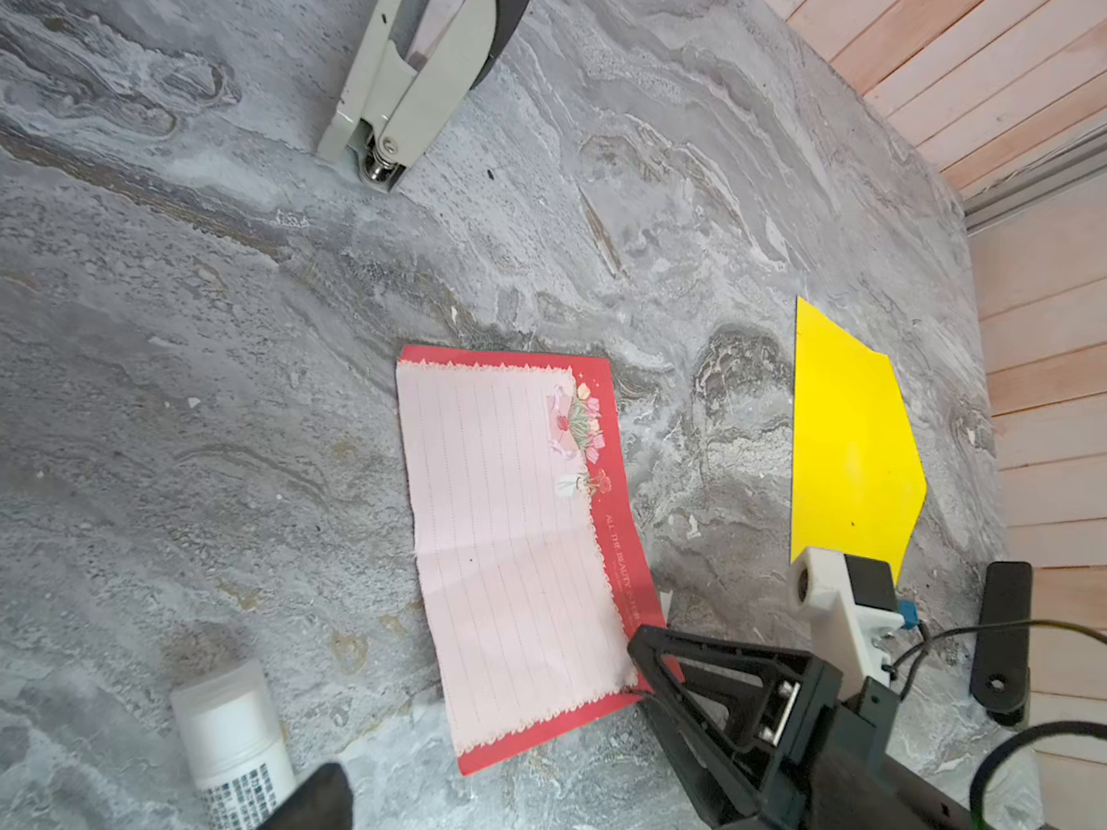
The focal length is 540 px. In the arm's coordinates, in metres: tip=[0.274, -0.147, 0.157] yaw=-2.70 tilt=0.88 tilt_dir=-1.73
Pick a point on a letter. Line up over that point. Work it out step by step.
Letter: pixel (510, 546)
Going straight down, the gripper lands at: (362, 691)
Offset right in the picture ≈ 0.061 m
Offset up in the picture ≈ 0.056 m
Picture right, in the arm's axes = (cos(yaw), sin(yaw)) = (cos(-2.70), sin(-2.70)) = (-0.904, -0.427)
Picture up, in the arm's axes = (-sin(yaw), cos(yaw)) = (0.427, -0.904)
Move = offset right × picture right + offset up × picture up = 0.061 × (-0.904, -0.427) + 0.056 × (0.427, -0.904) = (-0.031, -0.077) m
New position = tip + move = (0.274, -0.147) + (-0.031, -0.077) = (0.243, -0.224) m
Length of the move = √((-0.031)² + (-0.077)²) = 0.083 m
Lined up before moving (within 0.02 m)? 0.083 ≥ 0.02, so no
